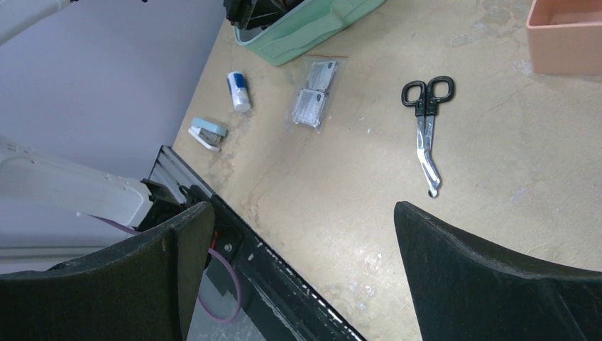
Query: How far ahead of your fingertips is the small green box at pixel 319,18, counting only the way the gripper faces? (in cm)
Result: Approximately 36.5 centimetres
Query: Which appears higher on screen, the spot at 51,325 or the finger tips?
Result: The finger tips
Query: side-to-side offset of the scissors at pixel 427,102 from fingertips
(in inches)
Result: Right 5.8 inches
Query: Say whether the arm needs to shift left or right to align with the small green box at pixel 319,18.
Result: Right
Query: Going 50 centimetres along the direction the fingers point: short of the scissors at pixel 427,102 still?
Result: No
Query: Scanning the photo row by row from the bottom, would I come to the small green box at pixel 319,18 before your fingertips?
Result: No
